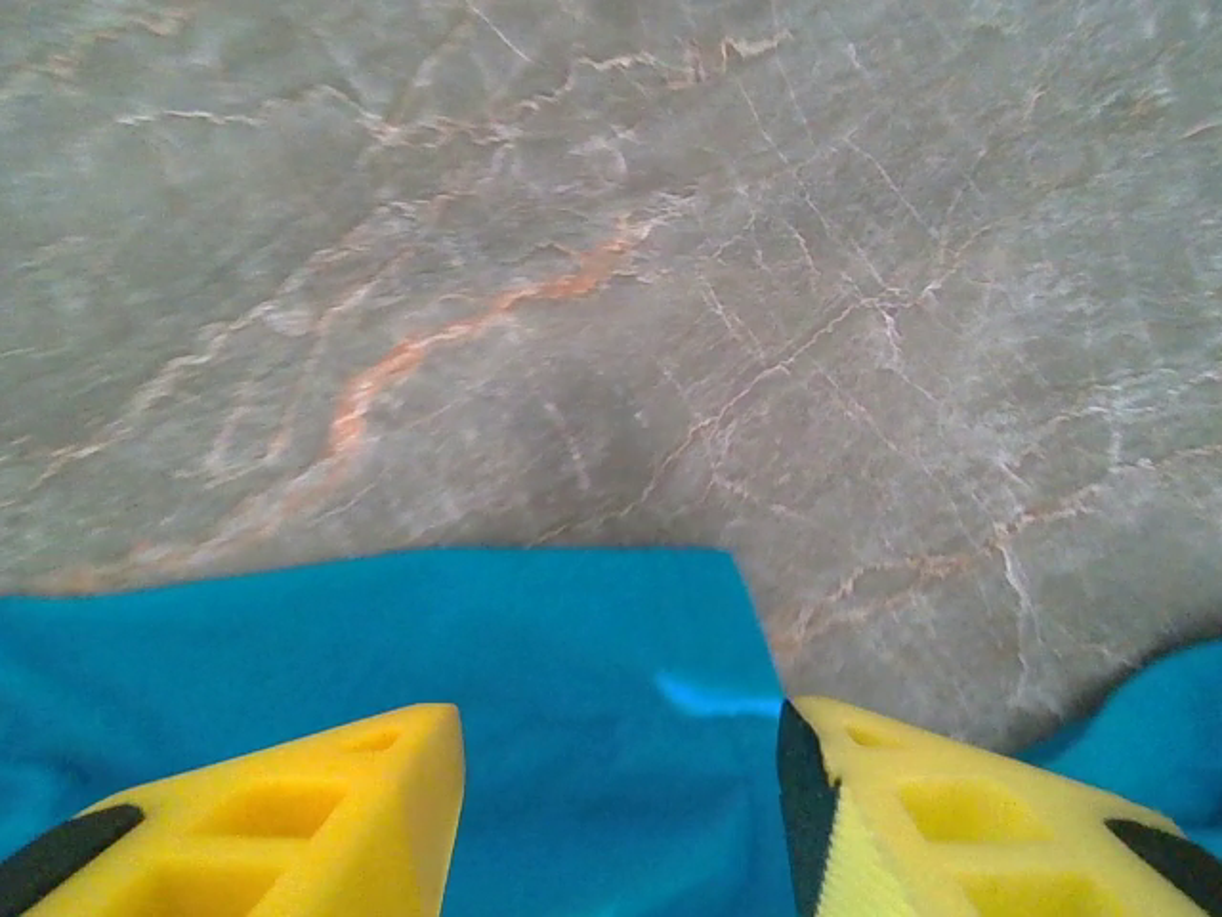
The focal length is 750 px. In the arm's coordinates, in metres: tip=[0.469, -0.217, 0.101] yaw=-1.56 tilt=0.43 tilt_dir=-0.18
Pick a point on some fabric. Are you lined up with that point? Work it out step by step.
Fabric: at (608, 677)
Spot straight below the gripper: (585, 604)
Gap right in the picture: about 0.004 m
Gap up in the picture: about -0.017 m
Picture right, in the arm's axes = (cos(yaw), sin(yaw)) = (cos(-1.56), sin(-1.56)) = (0.011, -1.000)
Picture up, in the arm's axes = (-sin(yaw), cos(yaw)) = (1.000, 0.011)
Move = gap right * picture right + gap up * picture up = 0.004 * (0.011, -1.000) + (-0.017) * (1.000, 0.011) = (-0.017, -0.004) m
Goal = tip + move = (0.469, -0.217) + (-0.017, -0.004) = (0.452, -0.221) m
Distance to move = sqrt((-0.017)^2 + (-0.004)^2) = 0.017 m
Lined up (within 0.02 m)? 0.017 < 0.02, so yes
